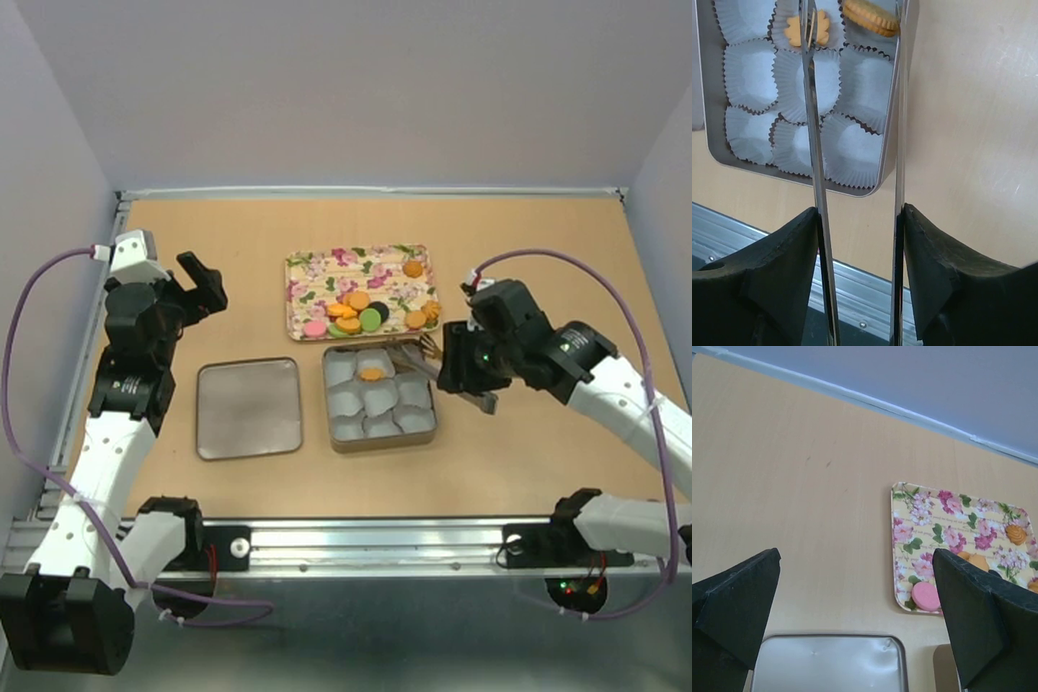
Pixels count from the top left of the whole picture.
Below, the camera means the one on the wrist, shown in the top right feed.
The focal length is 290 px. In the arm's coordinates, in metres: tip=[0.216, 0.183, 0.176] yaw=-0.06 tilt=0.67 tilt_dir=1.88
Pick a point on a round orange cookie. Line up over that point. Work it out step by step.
Round orange cookie: pixel (869, 17)
Spot straight below the gripper: (907, 156)
Error right in the image ≈ -0.024 m
Error up in the image ≈ 0.120 m
Image right, in the arm's axes = (cos(yaw), sin(yaw)) = (cos(-0.06), sin(-0.06)) = (0.998, -0.060)
Image up, in the arm's axes = (-sin(yaw), cos(yaw)) = (0.060, 0.998)
Move = error right × image right + error up × image up = -0.024 × (0.998, -0.060) + 0.120 × (0.060, 0.998) = (-0.017, 0.121) m
New position = tip + move = (0.216, 0.183) + (-0.017, 0.121) = (0.199, 0.304) m
Length of the move = √((-0.017)² + 0.121²) = 0.122 m
Lined up already (within 0.02 m)? 0.122 ≥ 0.02, so no
